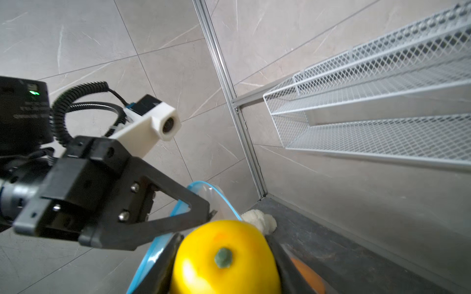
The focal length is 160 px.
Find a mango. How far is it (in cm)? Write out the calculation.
Location: (224, 256)
Endpoints: (176, 257), (273, 257)
Size in pixels = 273 - 176 = 97 px
True size: about 4.2 cm
Distance = focal length * true size / size in pixels = 160 * 4.2 / 97 = 6.9 cm
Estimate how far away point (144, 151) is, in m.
0.188
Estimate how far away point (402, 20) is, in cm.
23.2
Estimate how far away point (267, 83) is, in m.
0.515
